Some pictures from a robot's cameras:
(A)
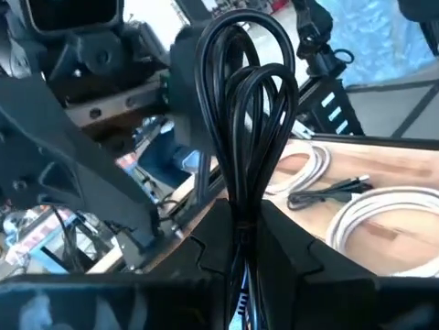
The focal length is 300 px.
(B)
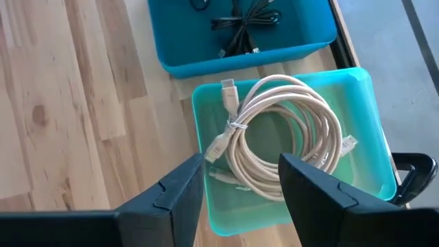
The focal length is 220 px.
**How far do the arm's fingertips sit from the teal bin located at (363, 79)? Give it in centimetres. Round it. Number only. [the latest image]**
30

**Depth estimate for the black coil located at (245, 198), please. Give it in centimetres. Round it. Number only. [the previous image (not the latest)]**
10

